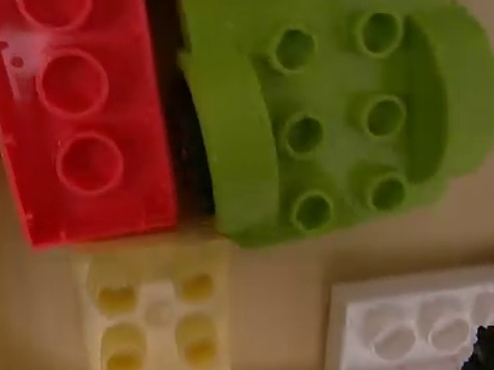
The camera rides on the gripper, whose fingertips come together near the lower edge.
Q1. is the red block seen at (x=63, y=63) left of the jaws
A) Yes
B) No
A1. A

Q2. is the pale yellow block seen at (x=158, y=321) left of the jaws
A) Yes
B) No
A2. A

Q3. is the white block seen at (x=434, y=326) left of the jaws
A) Yes
B) No
A3. B

Q4. What distance is the red block seen at (x=63, y=63) from the camera at?
A) 64.4 cm
B) 9.4 cm
C) 33.9 cm
D) 17.9 cm
A4. B

Q5. How much approach distance remains between the fingertips and the pale yellow block seen at (x=158, y=321)? I need it in centimetres.
A5. 1.7 cm

